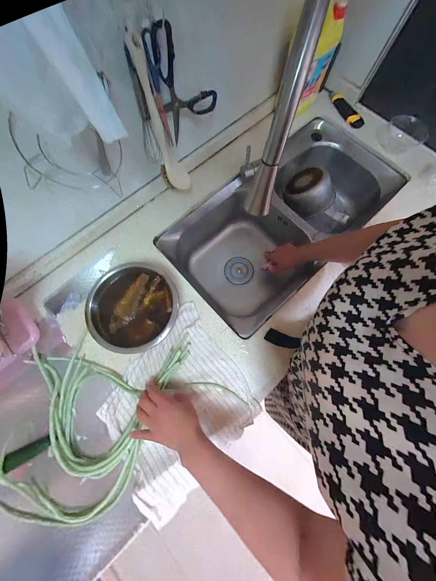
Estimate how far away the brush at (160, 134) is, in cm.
42.0
